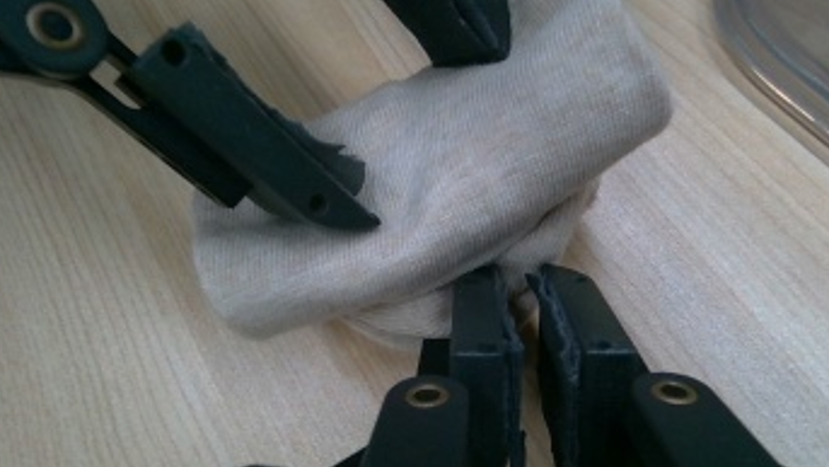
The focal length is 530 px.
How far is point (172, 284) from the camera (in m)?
0.123
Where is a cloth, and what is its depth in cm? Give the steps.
Position in the image: (489, 143)
Edge pixels: (238, 328), (646, 43)
Size in pixels = √((646 - 238)² + (328 - 43)²) = 498 px
Physical size ≈ 8.5 cm
Distance = focal length × physical size / size in pixels = 530 × 8.5 / 498 = 9.0 cm
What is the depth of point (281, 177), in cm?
7.9
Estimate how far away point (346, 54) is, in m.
0.144
